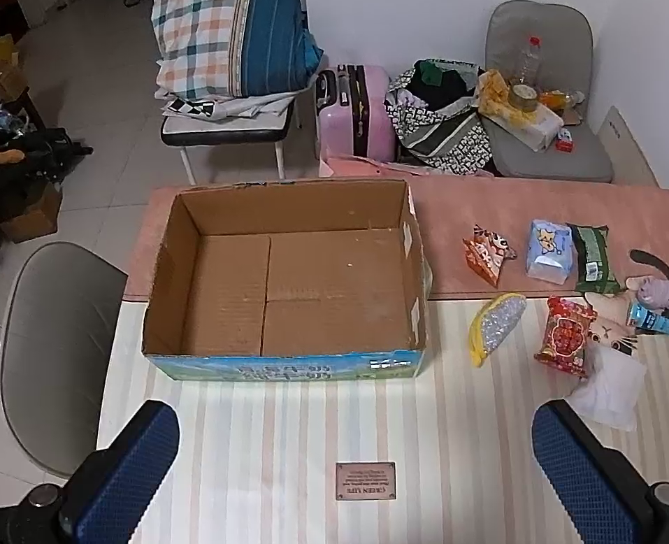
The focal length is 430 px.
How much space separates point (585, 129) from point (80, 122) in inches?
94.29

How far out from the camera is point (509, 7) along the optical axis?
1.03 meters

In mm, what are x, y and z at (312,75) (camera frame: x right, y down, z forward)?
(-72, -596, 1205)

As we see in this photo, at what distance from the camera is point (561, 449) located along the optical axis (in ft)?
0.30

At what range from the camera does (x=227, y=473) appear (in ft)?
1.59

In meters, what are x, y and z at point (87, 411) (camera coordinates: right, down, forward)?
(-0.375, 0.208, 0.547)

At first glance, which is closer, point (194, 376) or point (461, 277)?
point (194, 376)

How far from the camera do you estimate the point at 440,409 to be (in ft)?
1.69

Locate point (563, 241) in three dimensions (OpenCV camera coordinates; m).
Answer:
(0.351, -0.048, 0.592)

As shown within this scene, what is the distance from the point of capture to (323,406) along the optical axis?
525 millimetres

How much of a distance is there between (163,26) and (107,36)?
82.12 inches

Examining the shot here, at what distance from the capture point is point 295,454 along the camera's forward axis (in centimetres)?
49.5

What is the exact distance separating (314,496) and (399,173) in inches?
36.95

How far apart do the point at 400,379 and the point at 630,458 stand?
1.160ft

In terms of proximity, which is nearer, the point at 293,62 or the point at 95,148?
the point at 293,62

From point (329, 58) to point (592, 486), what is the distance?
4.661ft

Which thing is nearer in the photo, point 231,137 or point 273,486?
point 273,486

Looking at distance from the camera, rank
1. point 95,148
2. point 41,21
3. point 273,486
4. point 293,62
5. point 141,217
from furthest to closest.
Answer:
point 41,21 → point 95,148 → point 141,217 → point 293,62 → point 273,486

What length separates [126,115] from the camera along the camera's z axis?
76.99 inches

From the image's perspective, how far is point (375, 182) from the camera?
1.872 feet

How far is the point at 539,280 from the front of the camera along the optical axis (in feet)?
1.97

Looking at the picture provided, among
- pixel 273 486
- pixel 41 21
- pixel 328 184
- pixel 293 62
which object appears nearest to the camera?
pixel 273 486

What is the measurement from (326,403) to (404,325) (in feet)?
0.48
